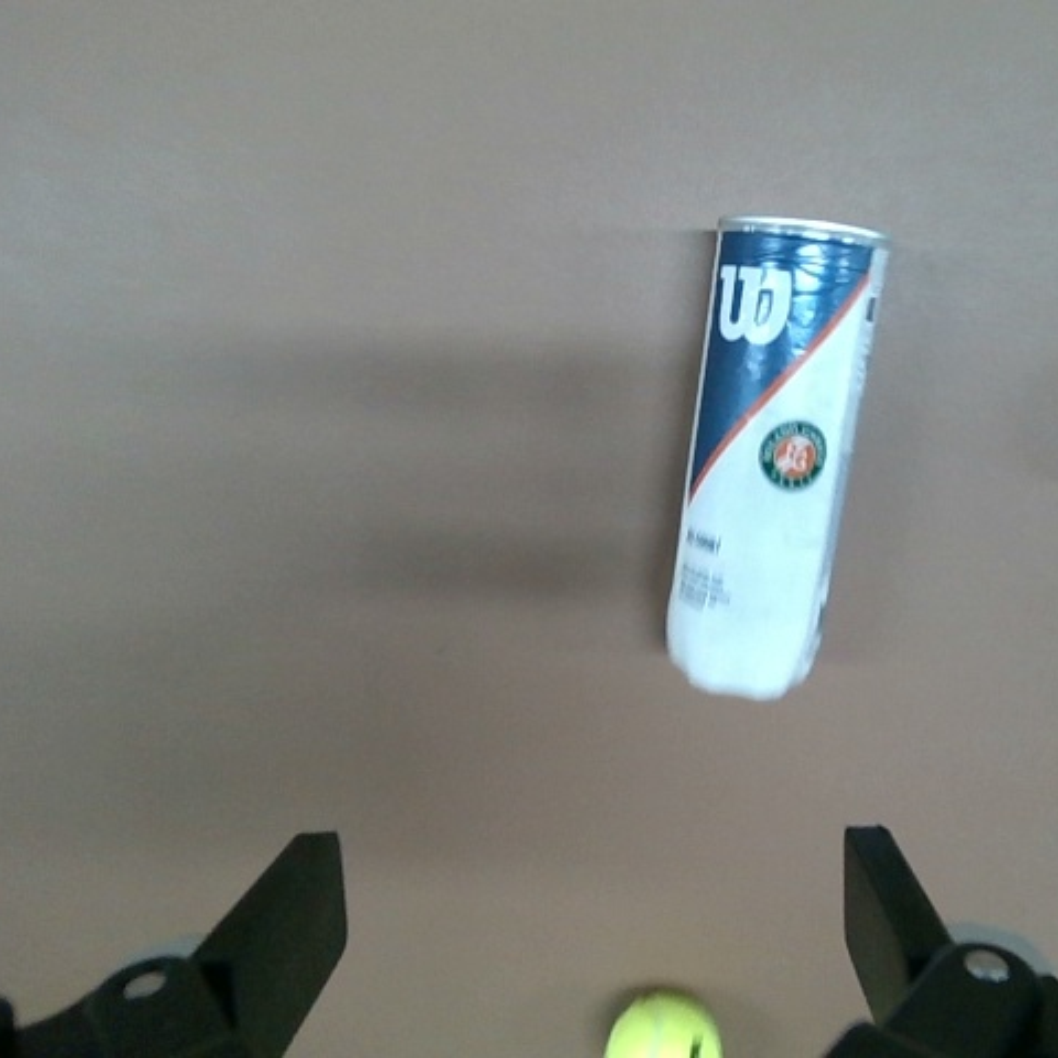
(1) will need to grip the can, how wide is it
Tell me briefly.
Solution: Maybe 68 millimetres.
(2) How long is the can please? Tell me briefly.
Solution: 204 millimetres or so.
